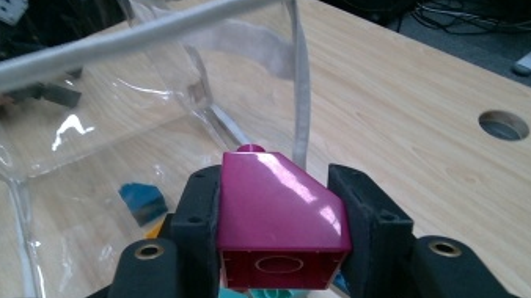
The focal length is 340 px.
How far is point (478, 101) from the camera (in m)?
0.403
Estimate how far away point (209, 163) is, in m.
0.369
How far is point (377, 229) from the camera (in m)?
0.073
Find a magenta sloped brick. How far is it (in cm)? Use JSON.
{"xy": [275, 215], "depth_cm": 9.1}
